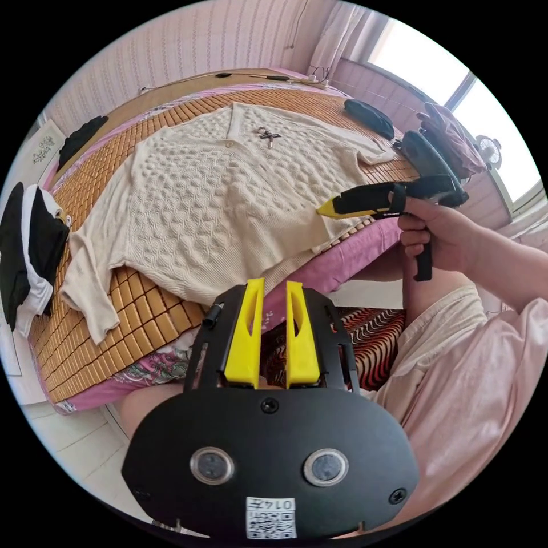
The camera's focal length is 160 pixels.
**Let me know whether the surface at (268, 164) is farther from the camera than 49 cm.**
No.

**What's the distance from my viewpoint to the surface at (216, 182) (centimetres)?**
The surface at (216, 182) sits about 26.2 cm away.

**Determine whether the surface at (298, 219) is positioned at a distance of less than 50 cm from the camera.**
Yes.

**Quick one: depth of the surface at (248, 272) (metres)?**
That's 0.240 m.

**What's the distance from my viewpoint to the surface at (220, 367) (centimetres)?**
Approximately 6.2 cm.

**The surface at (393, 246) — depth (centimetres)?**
That's 40.6 cm.

